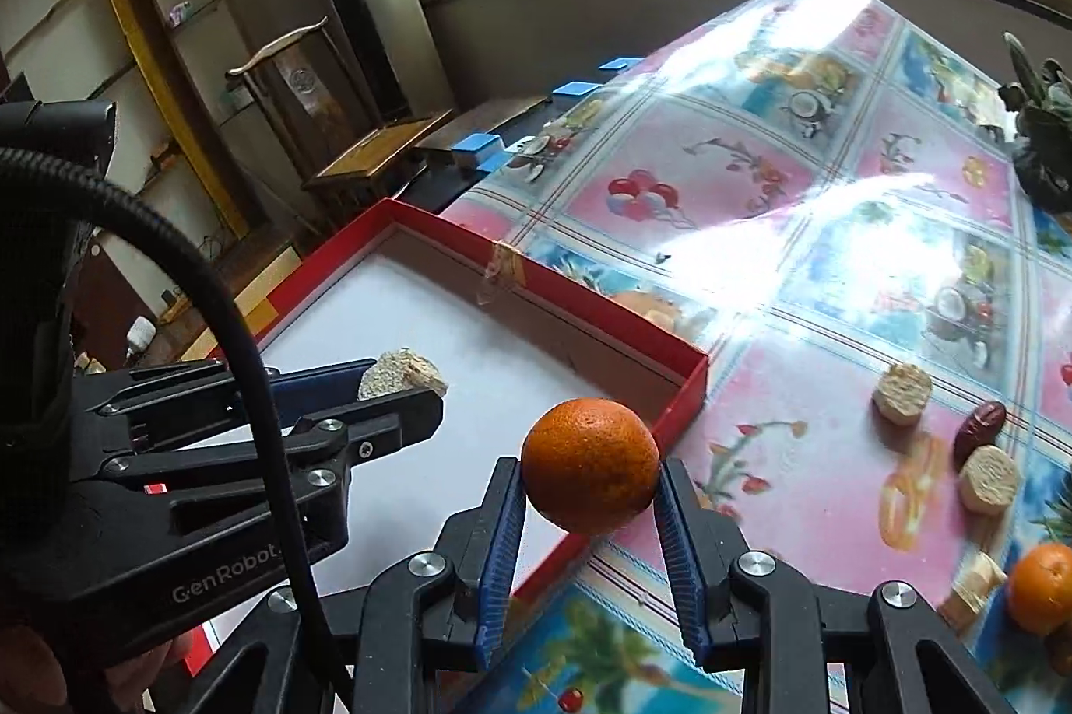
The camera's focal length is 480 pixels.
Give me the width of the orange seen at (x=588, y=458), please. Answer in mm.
roughly 33 millimetres
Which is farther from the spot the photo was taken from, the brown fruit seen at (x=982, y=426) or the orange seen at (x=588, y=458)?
I think the brown fruit.
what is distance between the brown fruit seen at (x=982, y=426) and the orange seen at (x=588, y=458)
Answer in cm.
They're about 16.6 centimetres apart.
